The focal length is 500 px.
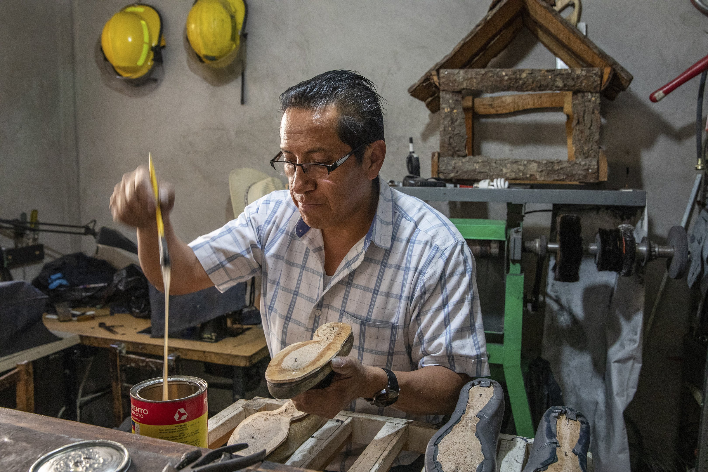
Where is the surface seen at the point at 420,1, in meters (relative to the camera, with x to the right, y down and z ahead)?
(0.37, -1.32, 2.82)

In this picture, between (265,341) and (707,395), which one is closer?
(707,395)

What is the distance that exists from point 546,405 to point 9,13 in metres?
3.89

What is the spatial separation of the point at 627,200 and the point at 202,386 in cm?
184

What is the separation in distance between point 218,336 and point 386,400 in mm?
1725

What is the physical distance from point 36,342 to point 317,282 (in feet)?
5.88

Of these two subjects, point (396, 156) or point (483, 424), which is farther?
point (396, 156)

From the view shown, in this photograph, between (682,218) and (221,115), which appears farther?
(221,115)

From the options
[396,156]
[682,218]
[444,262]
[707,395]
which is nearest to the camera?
[444,262]

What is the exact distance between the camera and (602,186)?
2557 millimetres

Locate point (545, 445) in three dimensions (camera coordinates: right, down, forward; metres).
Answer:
(0.33, 0.36, 0.86)

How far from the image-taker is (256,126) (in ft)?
10.5

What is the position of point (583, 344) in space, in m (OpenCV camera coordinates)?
(1.07, 0.51, 2.34)

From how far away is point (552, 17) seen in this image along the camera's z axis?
227 centimetres

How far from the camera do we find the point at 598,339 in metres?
2.32

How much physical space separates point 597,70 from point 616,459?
5.60ft

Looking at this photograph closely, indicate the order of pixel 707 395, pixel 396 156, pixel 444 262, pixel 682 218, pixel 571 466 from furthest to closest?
pixel 396 156 > pixel 682 218 > pixel 707 395 > pixel 444 262 > pixel 571 466

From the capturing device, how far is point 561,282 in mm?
2283

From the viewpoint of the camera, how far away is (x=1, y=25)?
10.4ft

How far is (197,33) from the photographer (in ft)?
9.85

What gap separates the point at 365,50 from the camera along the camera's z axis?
2.94 meters

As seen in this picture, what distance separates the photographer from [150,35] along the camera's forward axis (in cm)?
328

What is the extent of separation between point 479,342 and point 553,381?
3.66 feet
